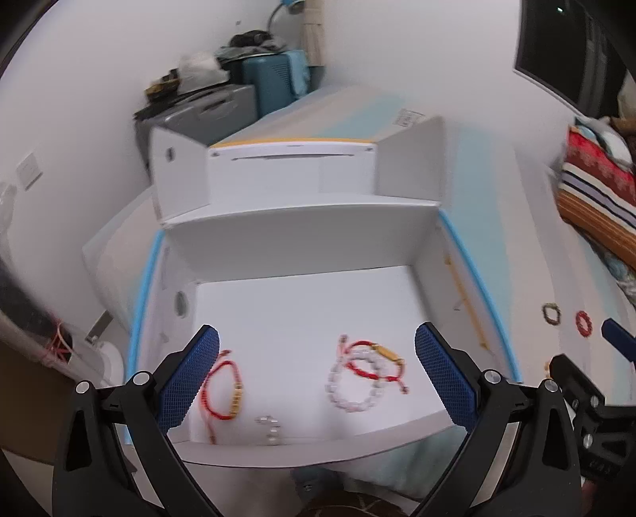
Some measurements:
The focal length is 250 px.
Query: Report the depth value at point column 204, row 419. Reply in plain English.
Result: Point column 204, row 419 is at a depth of 21.9 centimeters.
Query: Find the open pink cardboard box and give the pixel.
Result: This image doesn't seem to have an open pink cardboard box in it.
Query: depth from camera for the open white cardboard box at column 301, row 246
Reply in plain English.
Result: The estimated depth of the open white cardboard box at column 301, row 246 from the camera is 30.0 centimeters.
